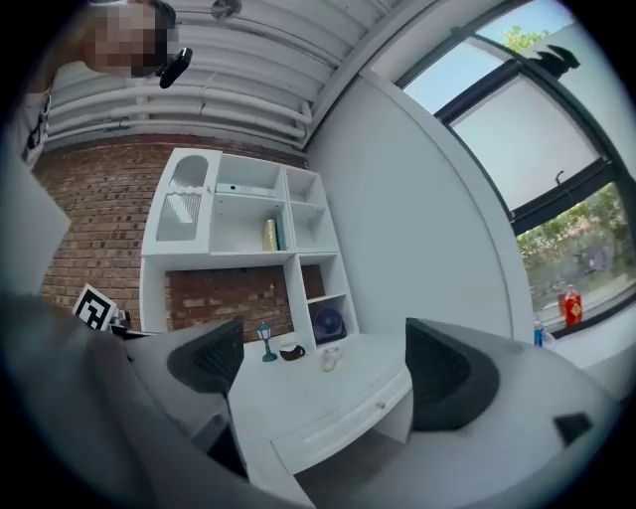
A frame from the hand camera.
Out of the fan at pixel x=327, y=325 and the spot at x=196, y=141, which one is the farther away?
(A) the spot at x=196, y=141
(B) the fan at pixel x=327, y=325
(A)
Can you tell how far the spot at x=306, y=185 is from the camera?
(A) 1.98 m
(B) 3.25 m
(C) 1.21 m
(C)
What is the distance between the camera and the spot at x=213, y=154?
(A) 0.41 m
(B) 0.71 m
(B)
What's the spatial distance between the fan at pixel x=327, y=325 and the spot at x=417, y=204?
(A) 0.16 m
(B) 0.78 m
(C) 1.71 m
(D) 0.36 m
(B)
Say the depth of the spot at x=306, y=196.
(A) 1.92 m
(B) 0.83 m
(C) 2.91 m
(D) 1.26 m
(D)
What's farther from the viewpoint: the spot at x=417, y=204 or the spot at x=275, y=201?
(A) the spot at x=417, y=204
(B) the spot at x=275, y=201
(B)
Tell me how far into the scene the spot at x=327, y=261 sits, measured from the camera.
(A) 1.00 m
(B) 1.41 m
(A)
